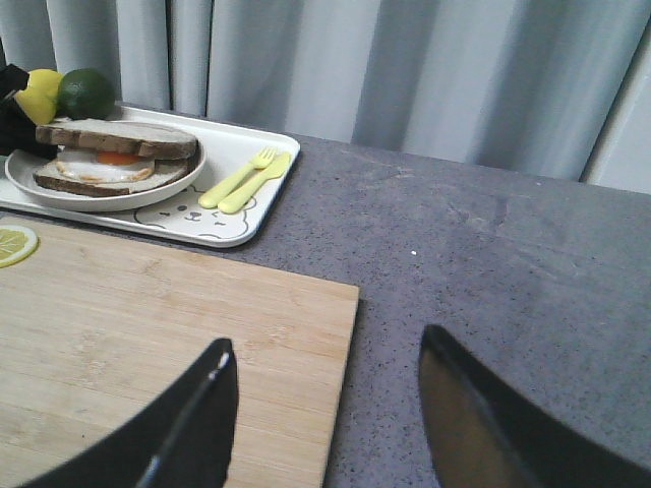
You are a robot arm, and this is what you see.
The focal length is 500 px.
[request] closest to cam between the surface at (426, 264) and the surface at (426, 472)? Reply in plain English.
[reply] The surface at (426, 472), by the look of it.
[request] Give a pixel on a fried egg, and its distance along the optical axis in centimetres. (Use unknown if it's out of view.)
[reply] (106, 168), 51.6 cm
